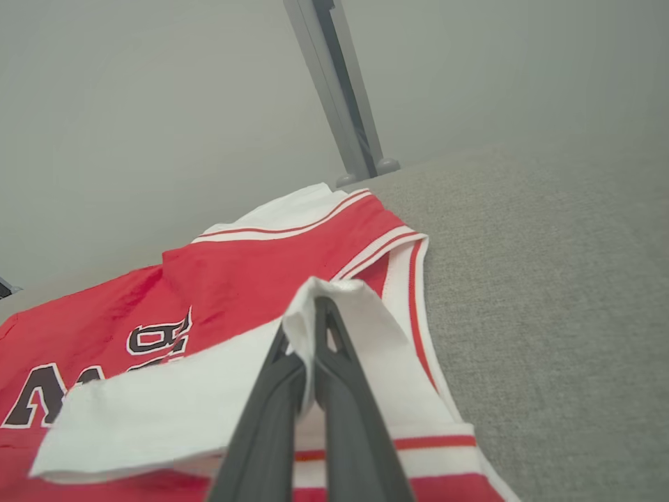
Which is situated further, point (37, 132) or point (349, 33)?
point (37, 132)

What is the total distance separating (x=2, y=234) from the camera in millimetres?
748

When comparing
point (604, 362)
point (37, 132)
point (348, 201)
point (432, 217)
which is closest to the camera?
point (604, 362)

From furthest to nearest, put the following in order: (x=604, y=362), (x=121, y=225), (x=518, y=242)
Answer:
(x=121, y=225)
(x=518, y=242)
(x=604, y=362)

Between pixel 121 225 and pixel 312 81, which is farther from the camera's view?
pixel 121 225

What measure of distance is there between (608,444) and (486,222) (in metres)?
0.12

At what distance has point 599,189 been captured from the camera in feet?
0.65

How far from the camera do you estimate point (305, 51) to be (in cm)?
50.7

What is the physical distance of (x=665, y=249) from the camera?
0.501ft

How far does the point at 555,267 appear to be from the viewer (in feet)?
0.54

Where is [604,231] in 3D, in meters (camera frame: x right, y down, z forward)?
(0.128, -0.009, 0.172)

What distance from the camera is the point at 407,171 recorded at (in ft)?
1.00

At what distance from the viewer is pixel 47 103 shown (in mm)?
558

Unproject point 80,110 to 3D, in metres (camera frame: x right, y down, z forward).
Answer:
(-0.432, -0.240, 0.565)

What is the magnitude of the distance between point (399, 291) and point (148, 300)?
197 millimetres

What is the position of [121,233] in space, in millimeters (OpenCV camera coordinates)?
(-470, -40, 728)

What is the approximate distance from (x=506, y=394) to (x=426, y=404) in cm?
2.9

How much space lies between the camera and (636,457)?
100 millimetres

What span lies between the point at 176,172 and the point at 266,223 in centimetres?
43.9

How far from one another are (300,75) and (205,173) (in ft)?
0.79

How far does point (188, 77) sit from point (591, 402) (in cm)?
60.7

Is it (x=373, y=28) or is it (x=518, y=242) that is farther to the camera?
(x=373, y=28)

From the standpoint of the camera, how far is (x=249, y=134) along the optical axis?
581 millimetres
